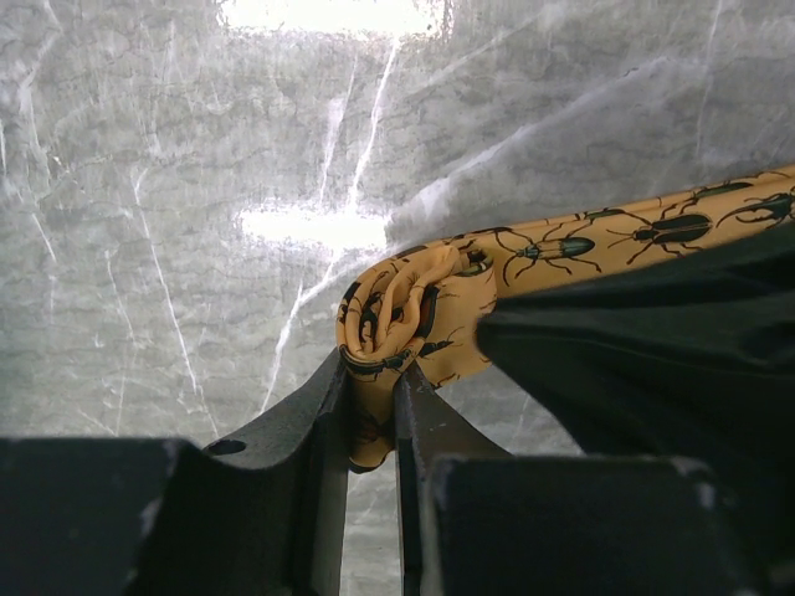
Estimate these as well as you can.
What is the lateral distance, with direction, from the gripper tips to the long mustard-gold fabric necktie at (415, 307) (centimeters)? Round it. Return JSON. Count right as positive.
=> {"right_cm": 1}
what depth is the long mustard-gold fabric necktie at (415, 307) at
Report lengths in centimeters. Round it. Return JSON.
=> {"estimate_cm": 14}
